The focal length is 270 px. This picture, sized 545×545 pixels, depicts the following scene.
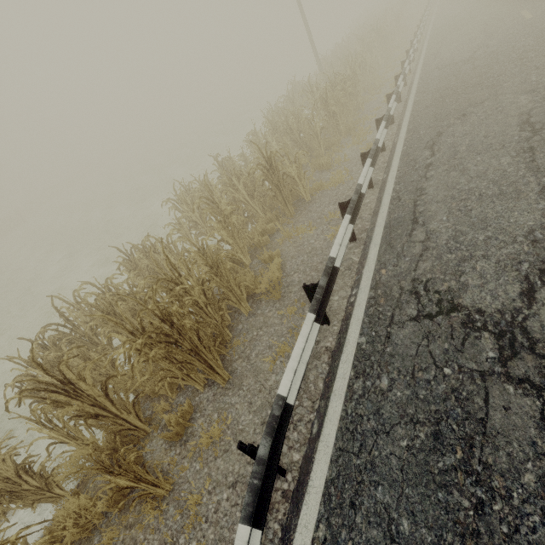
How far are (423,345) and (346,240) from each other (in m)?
1.86

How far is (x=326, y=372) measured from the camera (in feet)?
12.0

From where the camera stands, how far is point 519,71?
732 cm

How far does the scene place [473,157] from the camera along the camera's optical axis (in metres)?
5.43

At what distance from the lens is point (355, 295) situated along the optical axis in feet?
14.1

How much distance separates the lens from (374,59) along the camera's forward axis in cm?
1479

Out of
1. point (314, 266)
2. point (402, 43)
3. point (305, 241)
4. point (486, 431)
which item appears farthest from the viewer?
point (402, 43)

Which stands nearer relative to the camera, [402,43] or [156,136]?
[402,43]

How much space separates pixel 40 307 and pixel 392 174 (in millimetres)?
15025

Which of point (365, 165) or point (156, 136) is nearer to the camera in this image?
point (365, 165)

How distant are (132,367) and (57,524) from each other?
6.59 feet

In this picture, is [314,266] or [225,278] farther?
[314,266]

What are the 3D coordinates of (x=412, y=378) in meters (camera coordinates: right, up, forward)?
(1.55, -1.17, 3.02)

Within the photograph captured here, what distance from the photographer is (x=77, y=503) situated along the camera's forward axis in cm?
330

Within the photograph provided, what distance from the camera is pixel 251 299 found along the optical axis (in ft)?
18.0

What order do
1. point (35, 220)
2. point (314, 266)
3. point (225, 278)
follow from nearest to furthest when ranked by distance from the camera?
point (225, 278)
point (314, 266)
point (35, 220)

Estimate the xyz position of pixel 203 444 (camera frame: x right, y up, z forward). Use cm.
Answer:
(-92, -229, 364)

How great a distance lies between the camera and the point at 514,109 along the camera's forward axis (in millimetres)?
6043

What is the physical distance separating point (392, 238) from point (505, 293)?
190 cm

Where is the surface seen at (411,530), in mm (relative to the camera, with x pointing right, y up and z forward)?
(1127, -2084, 2205)

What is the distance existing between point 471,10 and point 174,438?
80.6 feet
